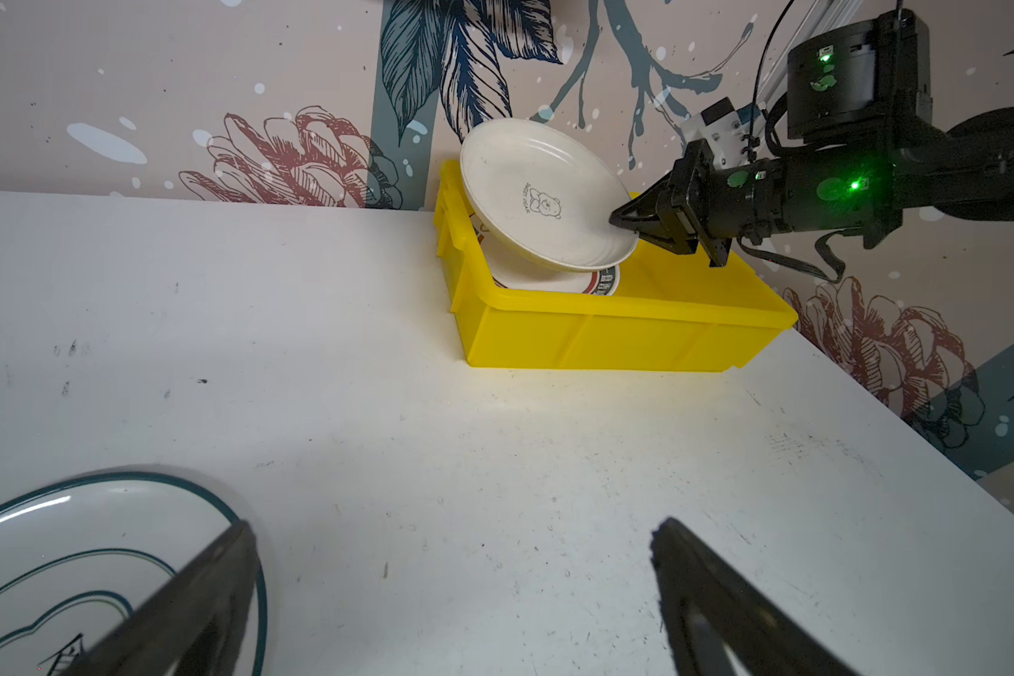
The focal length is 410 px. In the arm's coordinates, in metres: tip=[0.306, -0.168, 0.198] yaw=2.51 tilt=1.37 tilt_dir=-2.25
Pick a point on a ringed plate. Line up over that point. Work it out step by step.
Ringed plate: at (5, 536)
Spot straight below the gripper: below the picture
Gap right in the picture ≈ -0.201 m
Gap up in the picture ≈ 0.060 m
Picture right, in the arm's axes = (cos(yaw), sin(yaw)) = (cos(2.51), sin(2.51)) = (-0.807, 0.590)
Picture up, in the arm's axes = (-sin(yaw), cos(yaw)) = (-0.590, -0.807)
Move = gap right * picture right + gap up * picture up = -0.201 * (-0.807, 0.590) + 0.060 * (-0.590, -0.807) = (0.127, -0.167) m
Goal = tip + move = (0.306, -0.168) + (0.127, -0.167) = (0.433, -0.335) m
Distance to move = sqrt(0.127^2 + (-0.167)^2) = 0.210 m
Already lined up (within 0.02 m)? 0.210 >= 0.02, so no
